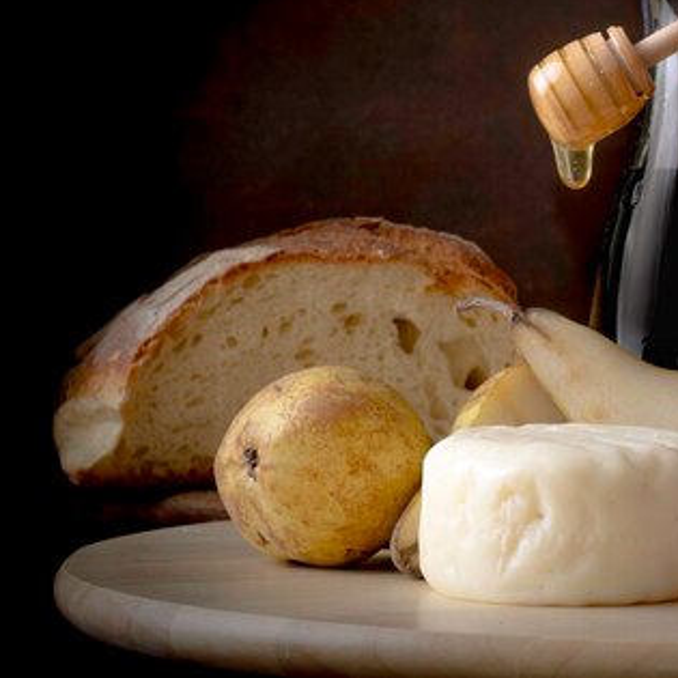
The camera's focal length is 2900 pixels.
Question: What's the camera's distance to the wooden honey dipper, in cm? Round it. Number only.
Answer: 97

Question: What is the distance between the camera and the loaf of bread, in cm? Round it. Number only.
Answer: 119

